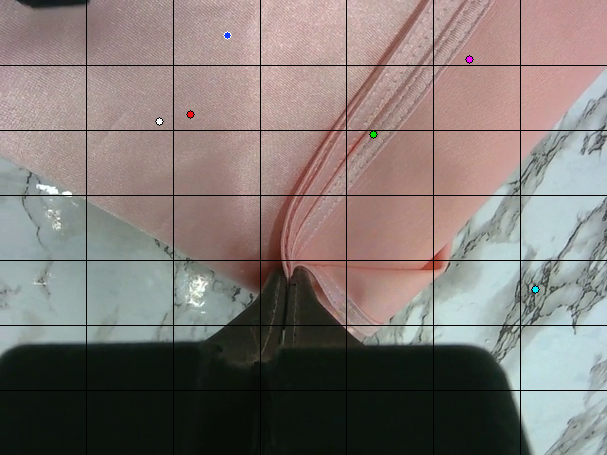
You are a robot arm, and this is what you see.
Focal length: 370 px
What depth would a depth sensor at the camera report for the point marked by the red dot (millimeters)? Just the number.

122

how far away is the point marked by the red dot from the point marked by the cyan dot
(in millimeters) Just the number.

185

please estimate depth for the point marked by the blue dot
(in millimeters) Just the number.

114

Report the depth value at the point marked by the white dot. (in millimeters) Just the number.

122

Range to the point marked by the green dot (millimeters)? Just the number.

131

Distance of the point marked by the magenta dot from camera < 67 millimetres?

no

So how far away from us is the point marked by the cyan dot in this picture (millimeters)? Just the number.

192

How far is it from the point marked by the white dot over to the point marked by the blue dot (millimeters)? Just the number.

35

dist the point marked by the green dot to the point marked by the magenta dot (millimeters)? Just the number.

40

